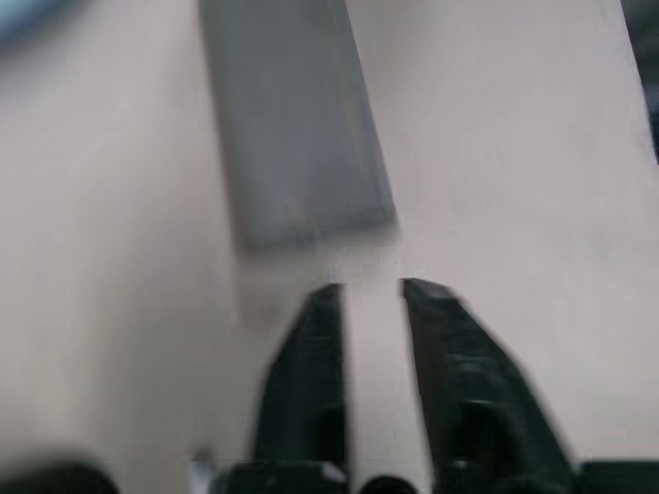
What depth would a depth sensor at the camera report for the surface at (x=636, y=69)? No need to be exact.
156 millimetres.

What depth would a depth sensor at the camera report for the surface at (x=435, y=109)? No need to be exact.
166 millimetres.

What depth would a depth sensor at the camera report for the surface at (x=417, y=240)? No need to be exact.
159 millimetres.

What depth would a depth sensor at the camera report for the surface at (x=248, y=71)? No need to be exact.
176 millimetres.

